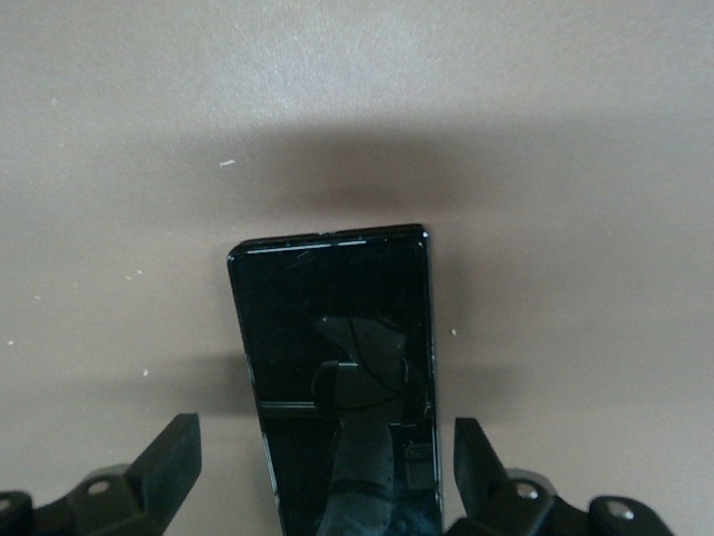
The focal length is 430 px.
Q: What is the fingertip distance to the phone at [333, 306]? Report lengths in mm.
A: 47 millimetres.
